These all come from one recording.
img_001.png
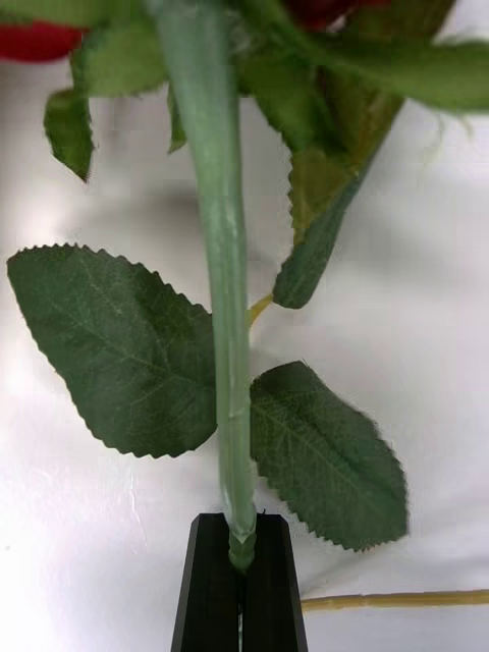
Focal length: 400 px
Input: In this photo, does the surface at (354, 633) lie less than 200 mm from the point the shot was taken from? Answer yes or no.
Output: Yes.
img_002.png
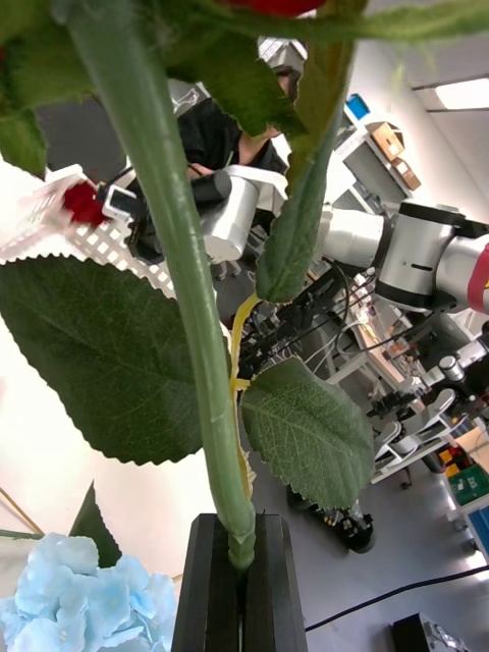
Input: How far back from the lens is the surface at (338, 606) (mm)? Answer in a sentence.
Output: The surface at (338, 606) sits about 1943 mm away.
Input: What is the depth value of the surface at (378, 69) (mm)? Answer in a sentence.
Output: That's 4694 mm.
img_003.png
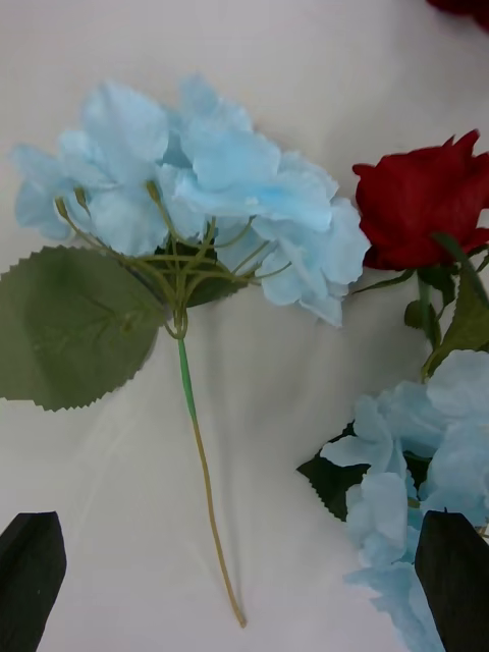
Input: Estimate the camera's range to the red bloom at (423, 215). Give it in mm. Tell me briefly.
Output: Somewhere near 193 mm.
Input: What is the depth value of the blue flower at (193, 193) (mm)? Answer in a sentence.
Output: I'd estimate 153 mm.
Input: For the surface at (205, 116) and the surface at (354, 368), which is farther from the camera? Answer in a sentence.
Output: The surface at (354, 368) is deeper.
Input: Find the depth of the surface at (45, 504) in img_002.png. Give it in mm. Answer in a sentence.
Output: Its depth is about 428 mm.
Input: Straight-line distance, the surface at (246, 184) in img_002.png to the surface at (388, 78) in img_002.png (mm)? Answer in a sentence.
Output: My estimate is 5297 mm.
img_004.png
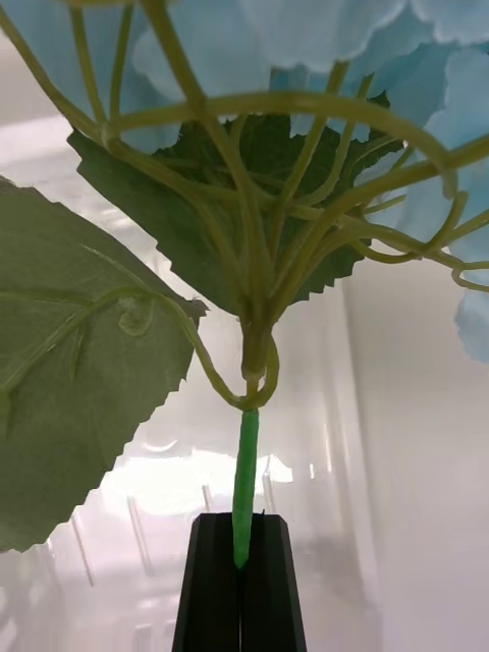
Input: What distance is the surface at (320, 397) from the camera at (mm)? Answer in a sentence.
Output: Its depth is about 302 mm.
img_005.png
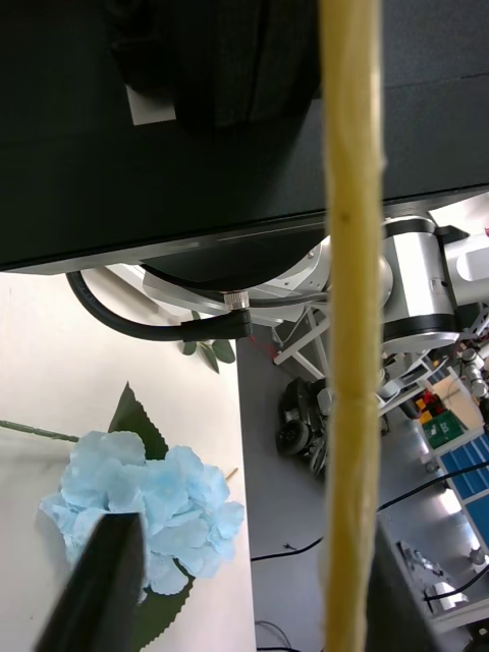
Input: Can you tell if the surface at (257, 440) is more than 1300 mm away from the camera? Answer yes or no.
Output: Yes.
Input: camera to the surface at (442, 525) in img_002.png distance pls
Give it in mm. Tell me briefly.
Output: 3908 mm.
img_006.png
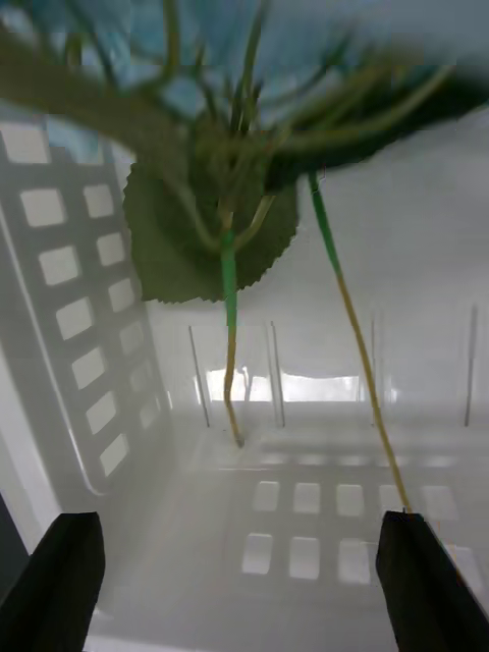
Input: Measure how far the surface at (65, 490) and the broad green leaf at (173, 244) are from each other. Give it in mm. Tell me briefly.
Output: Roughly 125 mm.
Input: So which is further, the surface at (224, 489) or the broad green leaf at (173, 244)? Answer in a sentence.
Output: That's the surface at (224, 489).
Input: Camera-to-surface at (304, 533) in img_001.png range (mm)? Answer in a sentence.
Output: I'd estimate 108 mm.
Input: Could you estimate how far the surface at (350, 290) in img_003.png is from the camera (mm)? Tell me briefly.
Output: Approximately 251 mm.
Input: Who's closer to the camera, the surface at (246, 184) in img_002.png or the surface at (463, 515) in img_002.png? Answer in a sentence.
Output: It looks like the surface at (246, 184) in img_002.png is nearer.
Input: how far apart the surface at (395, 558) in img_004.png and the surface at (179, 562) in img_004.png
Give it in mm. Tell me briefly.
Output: Around 183 mm.
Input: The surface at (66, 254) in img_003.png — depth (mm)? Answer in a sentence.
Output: I'd say 222 mm.
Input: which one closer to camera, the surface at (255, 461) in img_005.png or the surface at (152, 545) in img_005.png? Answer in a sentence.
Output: That's the surface at (152, 545) in img_005.png.
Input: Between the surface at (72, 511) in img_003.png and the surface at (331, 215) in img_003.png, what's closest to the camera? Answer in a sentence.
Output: I'd say the surface at (331, 215) in img_003.png.
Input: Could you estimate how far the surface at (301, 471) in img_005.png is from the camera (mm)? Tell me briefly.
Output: About 2307 mm from the camera.
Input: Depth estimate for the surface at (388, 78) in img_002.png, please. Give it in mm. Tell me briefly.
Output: Maybe 4712 mm.
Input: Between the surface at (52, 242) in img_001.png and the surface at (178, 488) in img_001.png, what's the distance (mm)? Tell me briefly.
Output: Best guess: 73 mm.
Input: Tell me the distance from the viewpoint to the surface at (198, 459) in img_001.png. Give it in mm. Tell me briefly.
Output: Estimated at 107 mm.
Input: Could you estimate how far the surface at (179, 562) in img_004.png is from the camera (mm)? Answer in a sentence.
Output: It's 323 mm away.
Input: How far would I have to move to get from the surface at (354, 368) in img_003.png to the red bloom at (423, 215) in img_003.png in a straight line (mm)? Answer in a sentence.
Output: That's roughly 103 mm.
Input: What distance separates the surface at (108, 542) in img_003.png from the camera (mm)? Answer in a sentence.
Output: It's about 247 mm away.
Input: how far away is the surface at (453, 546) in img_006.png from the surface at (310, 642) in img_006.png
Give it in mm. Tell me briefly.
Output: About 88 mm.
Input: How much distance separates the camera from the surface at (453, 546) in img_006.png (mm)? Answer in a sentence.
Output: Its depth is about 203 mm.
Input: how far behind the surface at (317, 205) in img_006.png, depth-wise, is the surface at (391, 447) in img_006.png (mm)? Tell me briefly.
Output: Just about 37 mm.
